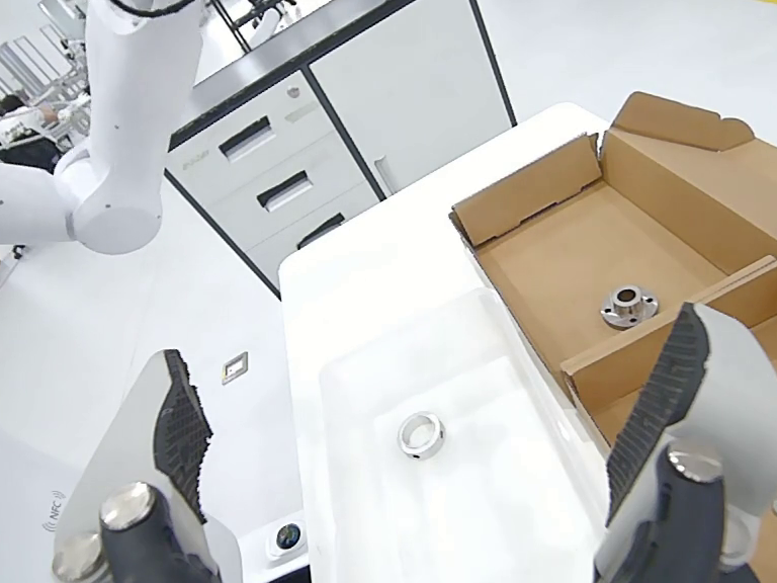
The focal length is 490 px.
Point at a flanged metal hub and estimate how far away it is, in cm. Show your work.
Location: (625, 305)
Edges: (603, 318), (650, 294)
Size in the image = sqrt((650 - 603)^2 + (318 - 294)^2) = 53 px
Actual size ≈ 5.3 cm
Distance from the camera = focal length * actual size / size in the image = 490 * 5.3 / 53 = 49.0 cm
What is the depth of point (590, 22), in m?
2.59
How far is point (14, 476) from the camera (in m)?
0.40
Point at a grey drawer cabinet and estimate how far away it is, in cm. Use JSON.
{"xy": [341, 140], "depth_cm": 106.6}
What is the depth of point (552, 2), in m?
2.96
